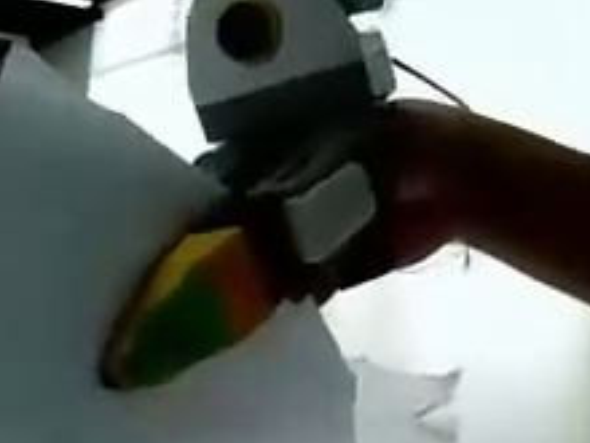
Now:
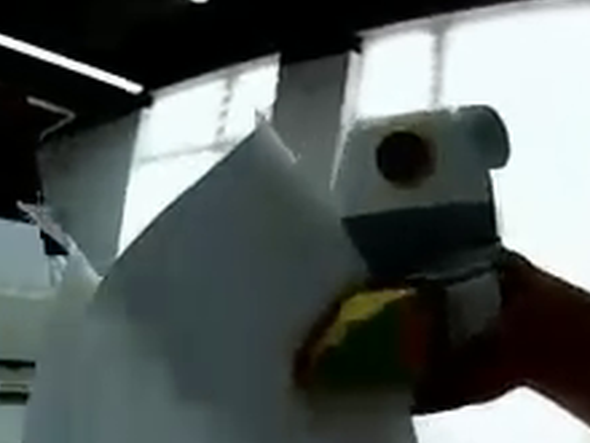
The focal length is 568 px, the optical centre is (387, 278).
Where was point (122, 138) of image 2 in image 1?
[75, 54]
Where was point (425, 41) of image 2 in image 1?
out of view
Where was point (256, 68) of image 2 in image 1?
out of view
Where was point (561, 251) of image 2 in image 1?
[531, 122]
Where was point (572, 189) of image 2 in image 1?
[539, 60]
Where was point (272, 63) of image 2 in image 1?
out of view
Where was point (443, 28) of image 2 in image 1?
out of view
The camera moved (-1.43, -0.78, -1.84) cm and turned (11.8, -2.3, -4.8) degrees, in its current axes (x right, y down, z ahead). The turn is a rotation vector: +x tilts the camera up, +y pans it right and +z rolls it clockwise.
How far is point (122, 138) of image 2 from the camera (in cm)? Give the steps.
In image 1: (75, 54)
Lens distortion: too large to triangulate
Depth by eye ~ 473.7 cm
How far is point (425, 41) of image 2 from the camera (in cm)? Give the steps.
In image 1: out of view, so can't triangulate
Depth by eye ~ 317.4 cm
